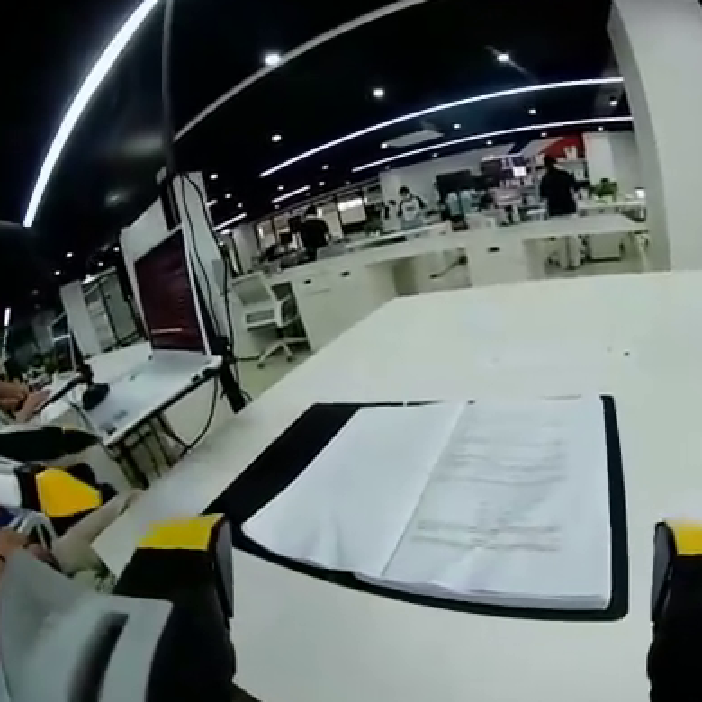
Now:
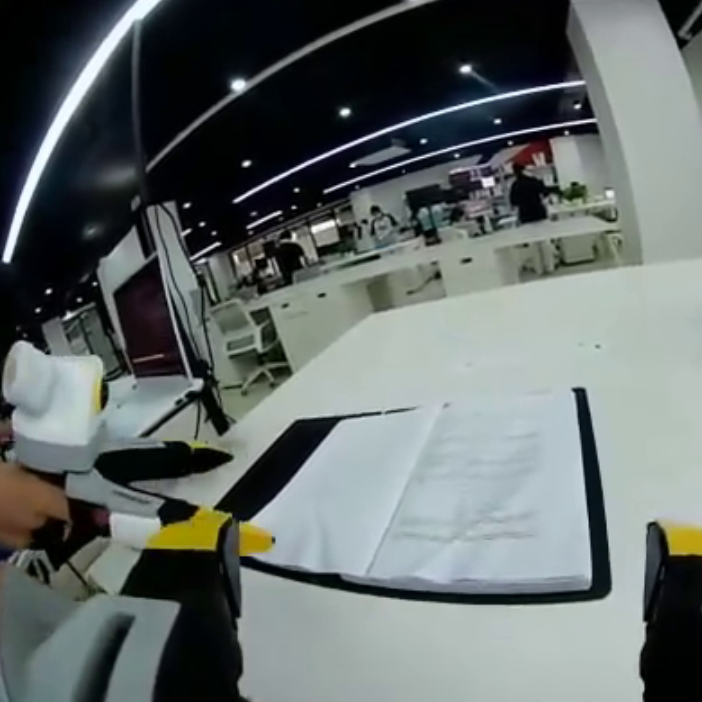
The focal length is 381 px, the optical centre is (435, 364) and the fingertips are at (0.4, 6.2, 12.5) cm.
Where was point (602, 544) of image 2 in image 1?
[622, 563]
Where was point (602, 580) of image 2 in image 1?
[620, 600]
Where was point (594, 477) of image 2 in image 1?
[619, 492]
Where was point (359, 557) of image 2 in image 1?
[374, 556]
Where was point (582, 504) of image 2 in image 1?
[605, 520]
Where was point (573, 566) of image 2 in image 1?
[593, 584]
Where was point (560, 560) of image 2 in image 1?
[581, 577]
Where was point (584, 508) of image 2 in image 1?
[607, 524]
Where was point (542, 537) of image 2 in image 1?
[564, 551]
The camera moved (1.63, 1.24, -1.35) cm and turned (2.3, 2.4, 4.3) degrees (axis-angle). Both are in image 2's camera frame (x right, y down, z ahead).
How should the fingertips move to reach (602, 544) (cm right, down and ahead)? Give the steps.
In image 1: (622, 563)
Lens distortion: too large to triangulate
Estimated depth ≈ 26.1 cm
Right of the camera ≈ 13.4 cm
Down from the camera ≈ 14.5 cm
From the fingertips = (right, down, depth) - fingertips = (13.4, 14.5, 26.1) - (0.4, 6.2, 12.5) = (13.0, 8.3, 13.6) cm
Would the fingertips close on that exact spot? no
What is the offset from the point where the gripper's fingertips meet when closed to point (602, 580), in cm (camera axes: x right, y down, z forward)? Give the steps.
In image 1: (620, 600)
Lens distortion: too large to triangulate
Estimated depth ≈ 22.9 cm
Right of the camera ≈ 12.3 cm
Down from the camera ≈ 16.0 cm
From the fingertips = (right, down, depth) - fingertips = (12.3, 16.0, 22.9) - (0.4, 6.2, 12.5) = (11.9, 9.8, 10.4) cm
Would the fingertips close on that exact spot? no
